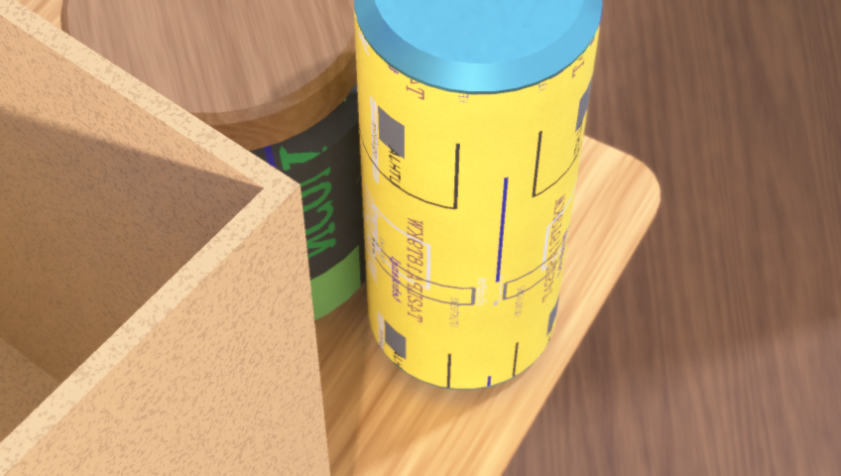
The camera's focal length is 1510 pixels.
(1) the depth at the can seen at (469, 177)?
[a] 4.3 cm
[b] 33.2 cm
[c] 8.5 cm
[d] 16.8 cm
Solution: [b]
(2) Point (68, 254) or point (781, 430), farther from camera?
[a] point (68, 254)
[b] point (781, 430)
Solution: [b]
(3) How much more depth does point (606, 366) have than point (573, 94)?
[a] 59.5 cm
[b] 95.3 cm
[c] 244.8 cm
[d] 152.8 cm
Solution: [b]
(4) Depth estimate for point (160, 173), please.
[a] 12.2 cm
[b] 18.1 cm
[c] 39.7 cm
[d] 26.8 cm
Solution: [d]
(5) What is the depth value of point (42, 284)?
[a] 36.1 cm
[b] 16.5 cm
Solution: [a]
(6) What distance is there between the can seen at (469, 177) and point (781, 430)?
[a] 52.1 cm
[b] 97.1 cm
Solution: [b]
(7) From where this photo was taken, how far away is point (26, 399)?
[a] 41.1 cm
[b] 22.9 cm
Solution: [a]
